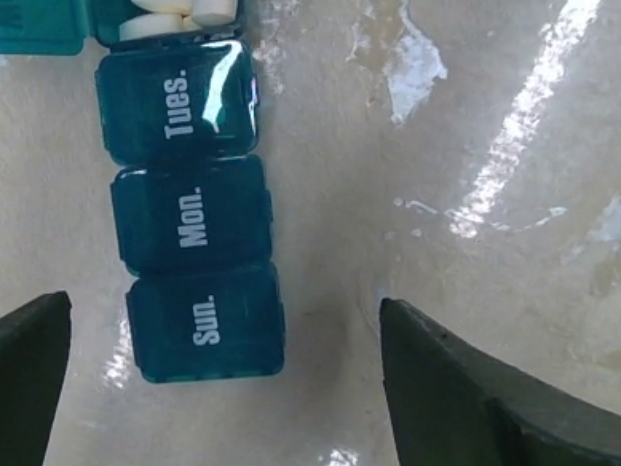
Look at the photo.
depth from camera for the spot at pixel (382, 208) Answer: About 17.7 centimetres.
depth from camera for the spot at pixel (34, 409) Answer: About 12.0 centimetres.
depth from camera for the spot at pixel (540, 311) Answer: About 18.0 centimetres.
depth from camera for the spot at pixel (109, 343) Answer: About 18.4 centimetres.
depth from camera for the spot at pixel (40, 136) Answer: About 17.5 centimetres.
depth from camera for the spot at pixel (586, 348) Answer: About 18.1 centimetres.
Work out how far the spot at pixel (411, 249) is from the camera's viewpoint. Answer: About 17.8 centimetres.
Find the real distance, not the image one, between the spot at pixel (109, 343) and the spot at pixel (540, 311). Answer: About 12.5 centimetres.
